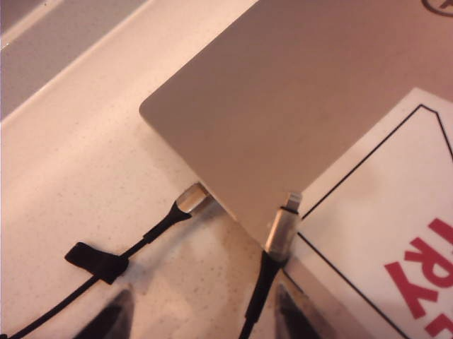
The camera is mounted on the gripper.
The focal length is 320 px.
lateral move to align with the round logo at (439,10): 4 in right.
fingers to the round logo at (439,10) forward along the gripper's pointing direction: 5 in.
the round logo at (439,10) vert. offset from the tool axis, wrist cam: 3 in up.
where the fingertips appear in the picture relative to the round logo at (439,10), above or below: Below.
